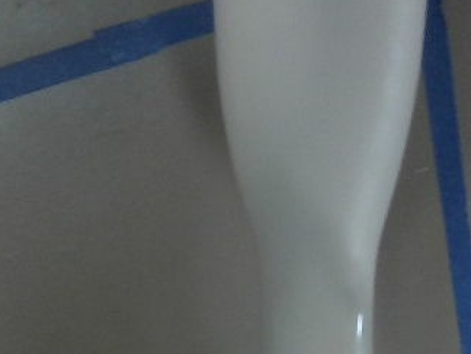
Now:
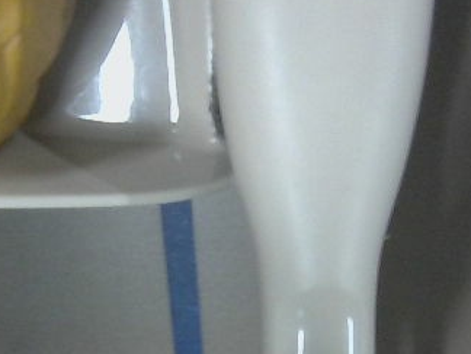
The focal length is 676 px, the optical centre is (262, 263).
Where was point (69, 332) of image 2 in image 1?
out of view
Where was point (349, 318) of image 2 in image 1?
moved
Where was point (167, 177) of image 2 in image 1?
out of view
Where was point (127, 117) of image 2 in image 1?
out of view
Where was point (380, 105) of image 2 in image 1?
moved
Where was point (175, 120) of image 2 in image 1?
out of view
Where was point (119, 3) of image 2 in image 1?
out of view
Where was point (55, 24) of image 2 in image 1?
out of view
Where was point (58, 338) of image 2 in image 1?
out of view
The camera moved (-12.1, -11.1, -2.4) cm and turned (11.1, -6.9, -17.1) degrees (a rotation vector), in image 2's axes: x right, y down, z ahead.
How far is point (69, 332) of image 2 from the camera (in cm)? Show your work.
Match in image 1: out of view, so can't triangulate
Estimated depth ≈ 22.3 cm
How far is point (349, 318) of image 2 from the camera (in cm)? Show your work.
Match in image 1: it moved, so can't triangulate
Estimated depth ≈ 12.2 cm
